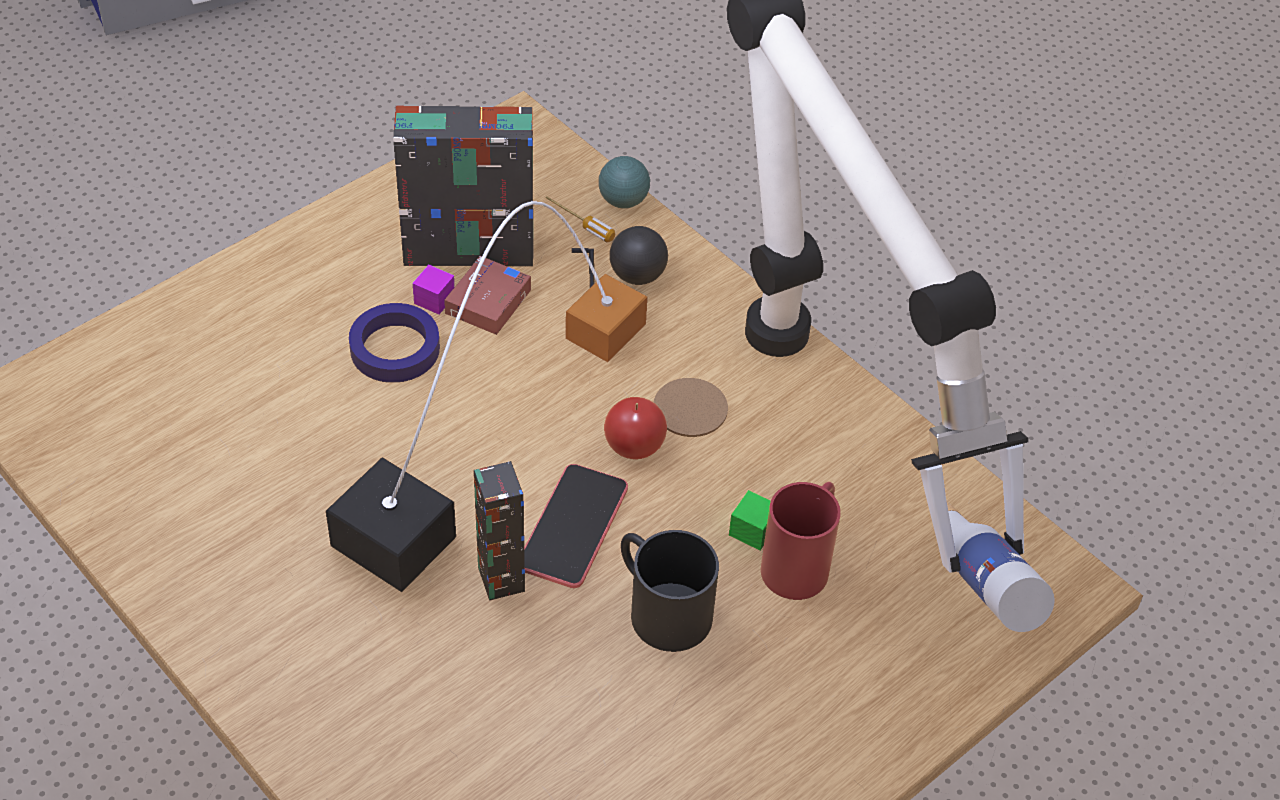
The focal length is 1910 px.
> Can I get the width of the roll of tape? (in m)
roughly 0.11 meters
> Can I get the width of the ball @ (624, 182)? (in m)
roughly 0.06 meters
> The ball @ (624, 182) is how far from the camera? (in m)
roughly 2.41 meters
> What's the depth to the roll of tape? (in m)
roughly 2.24 meters
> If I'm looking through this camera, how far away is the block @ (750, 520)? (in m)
roughly 2.10 meters
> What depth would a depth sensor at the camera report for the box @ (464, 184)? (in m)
roughly 2.28 meters
